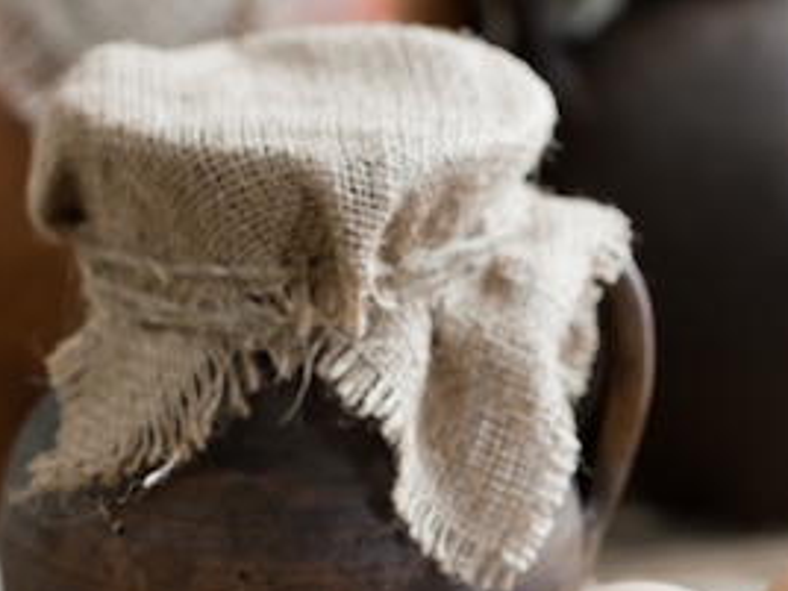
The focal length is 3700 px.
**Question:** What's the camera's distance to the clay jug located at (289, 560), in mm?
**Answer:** About 840 mm.

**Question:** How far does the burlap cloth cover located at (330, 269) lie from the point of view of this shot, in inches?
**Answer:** About 32.4 in.

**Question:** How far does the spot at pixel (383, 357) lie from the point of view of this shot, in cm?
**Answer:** About 84.0 cm.

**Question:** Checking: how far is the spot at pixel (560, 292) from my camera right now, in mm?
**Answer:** About 855 mm.

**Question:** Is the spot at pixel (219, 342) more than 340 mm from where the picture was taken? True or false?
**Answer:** True.

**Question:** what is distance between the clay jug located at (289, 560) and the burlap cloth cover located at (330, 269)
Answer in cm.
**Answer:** About 6.7 cm.

